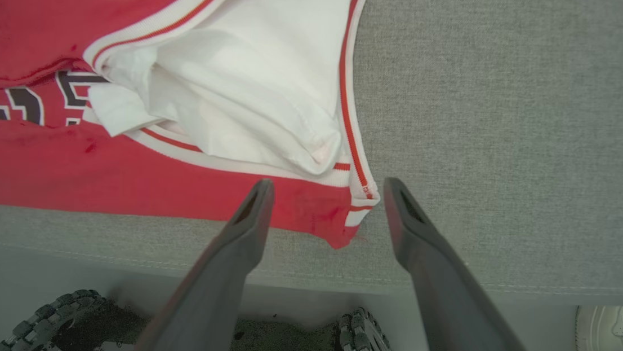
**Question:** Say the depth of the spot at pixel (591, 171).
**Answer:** roughly 15.1 centimetres

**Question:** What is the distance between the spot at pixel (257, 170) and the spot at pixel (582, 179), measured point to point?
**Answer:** roughly 18.8 centimetres

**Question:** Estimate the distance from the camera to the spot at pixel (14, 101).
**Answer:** roughly 18.2 centimetres

